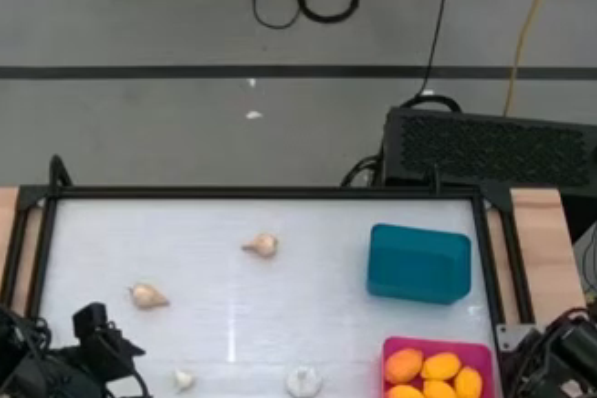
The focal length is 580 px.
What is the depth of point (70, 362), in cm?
69.2
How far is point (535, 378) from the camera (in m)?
0.633
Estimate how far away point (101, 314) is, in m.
0.751
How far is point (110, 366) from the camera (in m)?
0.683
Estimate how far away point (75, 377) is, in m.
0.611
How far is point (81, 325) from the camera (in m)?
0.761
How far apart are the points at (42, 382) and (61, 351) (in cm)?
11.6
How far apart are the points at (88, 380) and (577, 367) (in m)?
0.545
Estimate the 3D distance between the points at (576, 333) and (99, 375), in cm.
54.8
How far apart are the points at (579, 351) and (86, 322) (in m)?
0.592
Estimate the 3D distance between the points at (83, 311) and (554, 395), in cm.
57.0
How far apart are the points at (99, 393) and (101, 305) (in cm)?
11.2
